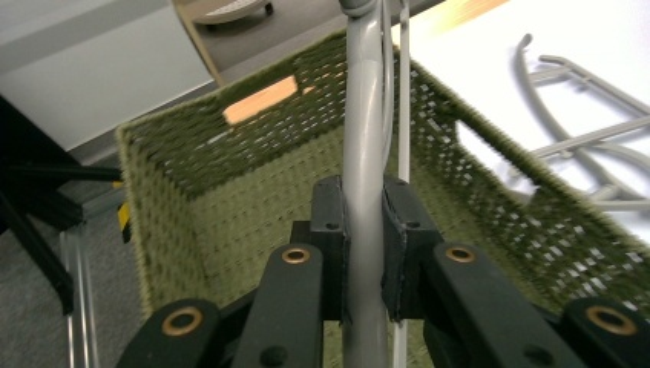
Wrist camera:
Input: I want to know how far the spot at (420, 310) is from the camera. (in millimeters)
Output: 82 millimeters.
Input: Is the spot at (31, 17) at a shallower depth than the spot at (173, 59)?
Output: Yes.
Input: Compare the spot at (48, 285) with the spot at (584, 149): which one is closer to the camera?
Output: The spot at (584, 149).
